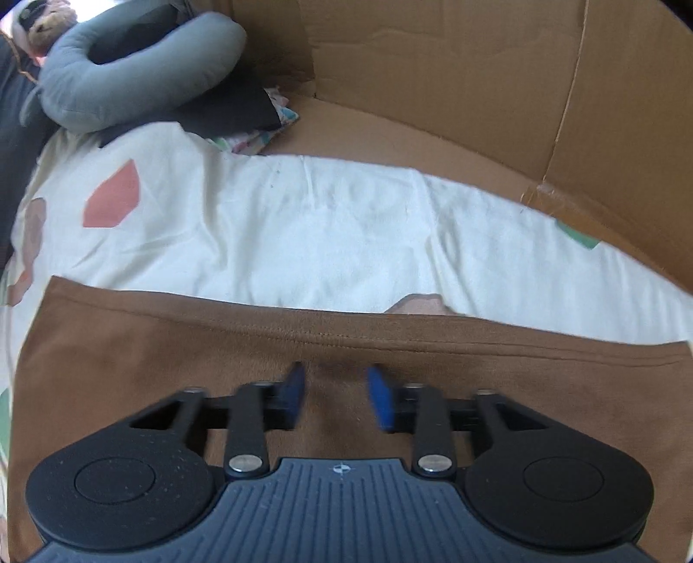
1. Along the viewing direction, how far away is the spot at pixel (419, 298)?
~183 millimeters
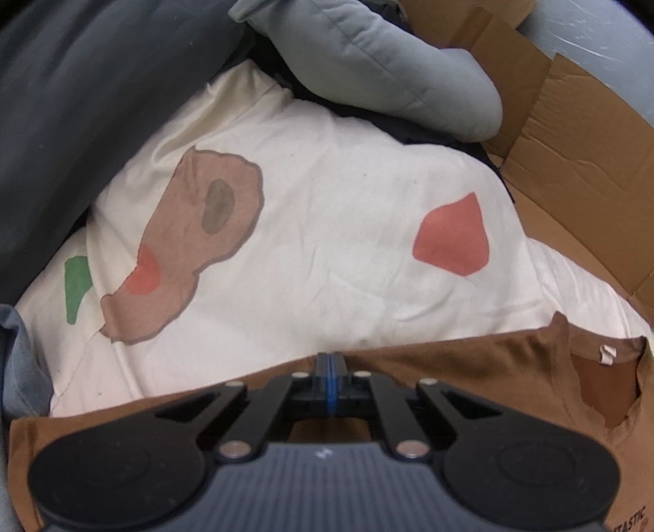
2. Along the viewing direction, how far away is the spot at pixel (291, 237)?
~164 millimeters
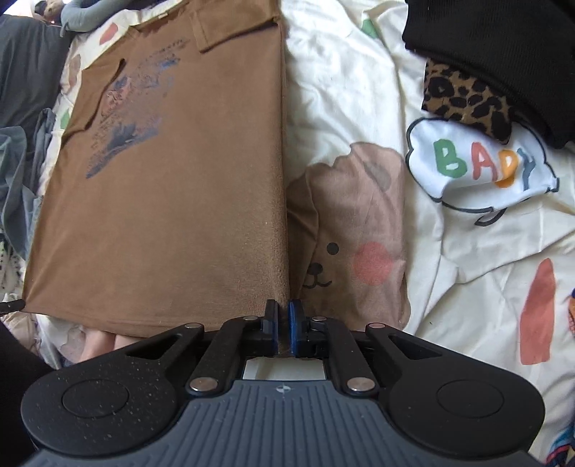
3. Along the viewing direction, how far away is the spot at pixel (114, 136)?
~331 millimeters
